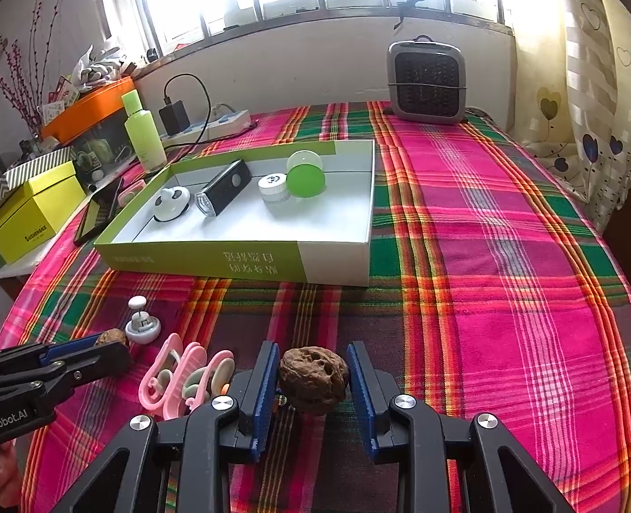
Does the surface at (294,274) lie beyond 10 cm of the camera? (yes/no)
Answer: yes
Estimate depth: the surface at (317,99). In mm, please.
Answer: 572 mm
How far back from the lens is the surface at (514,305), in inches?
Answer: 5.4 in
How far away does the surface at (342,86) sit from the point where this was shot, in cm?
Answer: 54.4 cm
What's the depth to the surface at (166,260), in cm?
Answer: 18.6 cm
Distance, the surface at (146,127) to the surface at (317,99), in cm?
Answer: 37.9 cm
